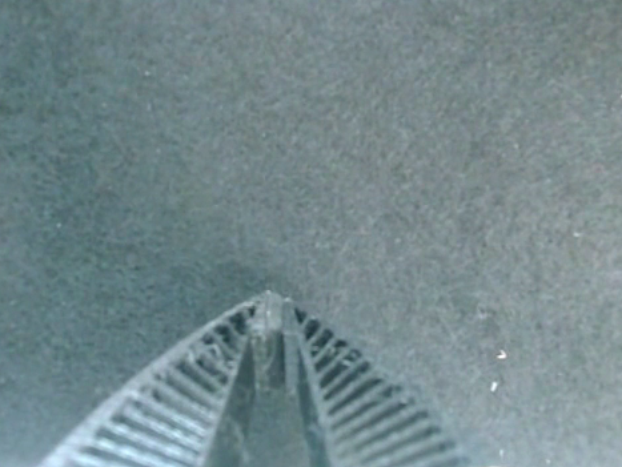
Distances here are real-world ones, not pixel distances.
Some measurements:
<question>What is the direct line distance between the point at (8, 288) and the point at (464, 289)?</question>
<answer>125mm</answer>
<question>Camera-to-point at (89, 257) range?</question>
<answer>166mm</answer>
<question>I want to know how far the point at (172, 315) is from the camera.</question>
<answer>164mm</answer>
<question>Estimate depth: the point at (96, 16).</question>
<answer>172mm</answer>
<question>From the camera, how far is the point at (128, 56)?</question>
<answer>170mm</answer>
